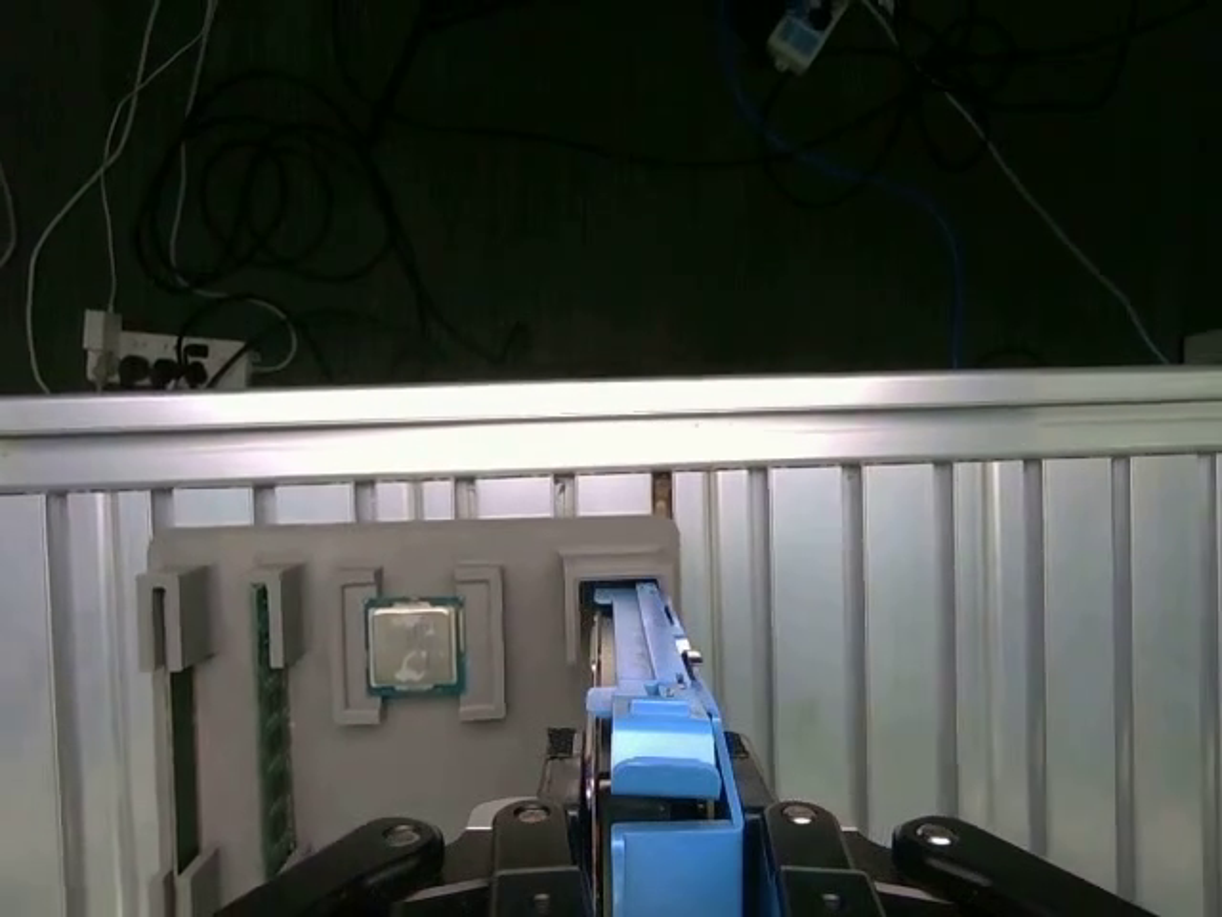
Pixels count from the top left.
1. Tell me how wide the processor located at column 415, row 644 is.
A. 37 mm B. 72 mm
A
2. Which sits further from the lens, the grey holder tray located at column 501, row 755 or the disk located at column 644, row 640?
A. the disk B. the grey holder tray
B
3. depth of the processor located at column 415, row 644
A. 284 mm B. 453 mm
A
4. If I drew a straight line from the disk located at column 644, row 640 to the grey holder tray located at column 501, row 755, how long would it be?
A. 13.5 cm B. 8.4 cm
A
